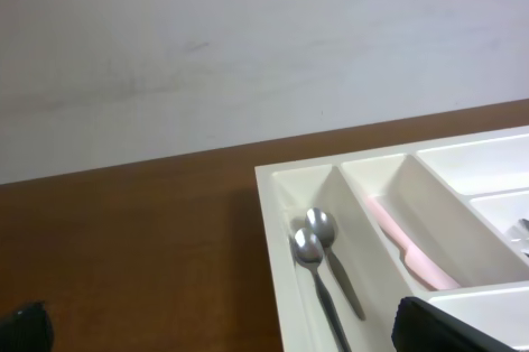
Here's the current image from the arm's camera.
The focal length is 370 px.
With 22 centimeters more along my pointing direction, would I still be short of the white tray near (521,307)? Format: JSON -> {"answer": false}
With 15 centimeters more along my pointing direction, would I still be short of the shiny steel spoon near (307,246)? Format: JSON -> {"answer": true}
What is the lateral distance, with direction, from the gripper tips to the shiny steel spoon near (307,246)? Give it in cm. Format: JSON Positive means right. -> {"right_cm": 7.8}
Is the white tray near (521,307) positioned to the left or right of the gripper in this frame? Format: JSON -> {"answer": "right"}
